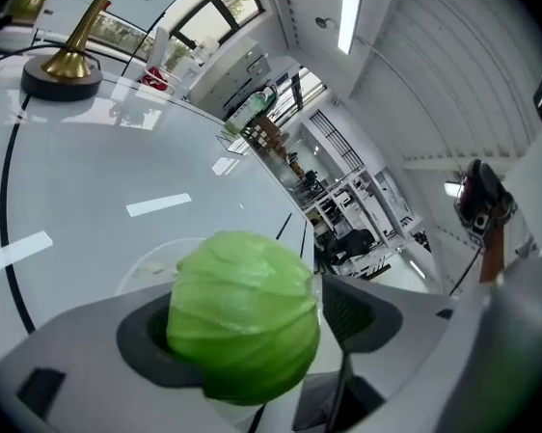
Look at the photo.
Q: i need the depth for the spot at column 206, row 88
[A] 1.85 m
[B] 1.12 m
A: A
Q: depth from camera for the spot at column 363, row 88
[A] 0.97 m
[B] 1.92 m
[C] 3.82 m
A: B
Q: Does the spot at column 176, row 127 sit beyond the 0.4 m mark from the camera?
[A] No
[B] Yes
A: A
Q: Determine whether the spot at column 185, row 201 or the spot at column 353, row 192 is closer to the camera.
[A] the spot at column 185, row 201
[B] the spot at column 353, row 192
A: A
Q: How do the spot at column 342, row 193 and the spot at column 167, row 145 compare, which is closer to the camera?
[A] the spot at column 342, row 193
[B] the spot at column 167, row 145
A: B
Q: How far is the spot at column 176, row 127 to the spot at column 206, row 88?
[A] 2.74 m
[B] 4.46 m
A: A
